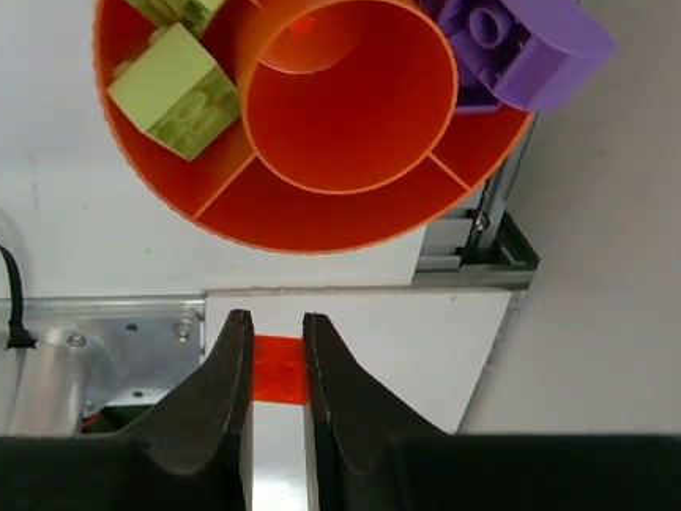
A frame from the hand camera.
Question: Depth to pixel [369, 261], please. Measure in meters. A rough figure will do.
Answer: Pixel [369, 261] sits about 0.37 meters away.

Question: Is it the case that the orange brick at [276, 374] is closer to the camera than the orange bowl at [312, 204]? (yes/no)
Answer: yes

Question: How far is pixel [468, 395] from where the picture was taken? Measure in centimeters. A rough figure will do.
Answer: 46 centimeters, roughly.

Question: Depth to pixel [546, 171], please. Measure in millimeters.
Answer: The depth is 379 millimeters.

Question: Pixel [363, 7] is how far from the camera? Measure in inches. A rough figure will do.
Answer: It's roughly 9 inches from the lens.

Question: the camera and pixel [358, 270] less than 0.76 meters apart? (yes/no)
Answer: yes

